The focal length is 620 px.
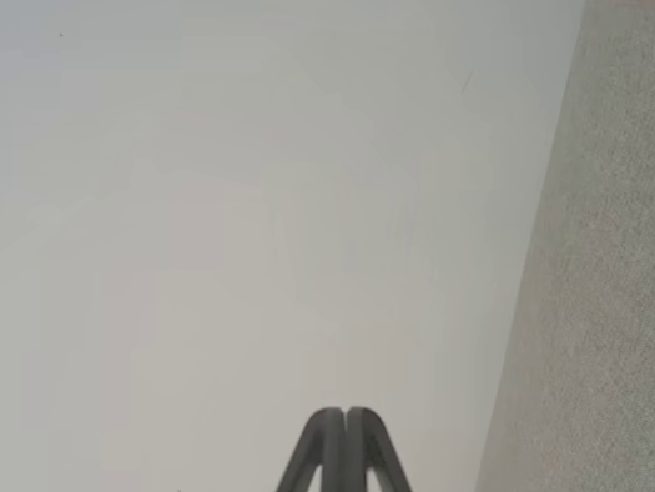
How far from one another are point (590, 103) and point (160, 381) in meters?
0.55

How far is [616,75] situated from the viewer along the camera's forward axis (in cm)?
28.4

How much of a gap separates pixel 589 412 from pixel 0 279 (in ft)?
1.93

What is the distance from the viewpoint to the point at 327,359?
0.69 m

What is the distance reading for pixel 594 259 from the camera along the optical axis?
0.928 ft

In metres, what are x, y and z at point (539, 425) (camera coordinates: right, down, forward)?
(0.121, 0.101, 0.339)

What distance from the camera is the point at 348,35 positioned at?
55.7 cm

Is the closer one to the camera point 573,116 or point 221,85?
point 573,116

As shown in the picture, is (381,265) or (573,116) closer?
(573,116)

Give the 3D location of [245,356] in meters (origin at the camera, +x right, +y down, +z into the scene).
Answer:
(-0.091, 0.124, 0.688)

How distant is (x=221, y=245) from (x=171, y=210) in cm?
5.9

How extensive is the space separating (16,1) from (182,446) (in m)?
0.49

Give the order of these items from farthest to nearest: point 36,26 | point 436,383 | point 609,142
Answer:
point 436,383 > point 36,26 > point 609,142

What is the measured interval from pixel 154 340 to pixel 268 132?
10.28 inches

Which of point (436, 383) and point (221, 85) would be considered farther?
point (436, 383)

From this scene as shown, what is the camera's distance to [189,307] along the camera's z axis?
661 millimetres

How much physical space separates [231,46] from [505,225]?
0.31 meters

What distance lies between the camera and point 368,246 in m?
0.64

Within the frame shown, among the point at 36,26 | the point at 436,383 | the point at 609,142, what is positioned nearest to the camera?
the point at 609,142

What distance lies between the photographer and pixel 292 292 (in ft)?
2.17

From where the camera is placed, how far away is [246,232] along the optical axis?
63.3 centimetres

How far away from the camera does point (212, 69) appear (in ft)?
1.87

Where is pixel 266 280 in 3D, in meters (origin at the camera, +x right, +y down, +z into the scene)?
(-0.063, 0.036, 0.654)
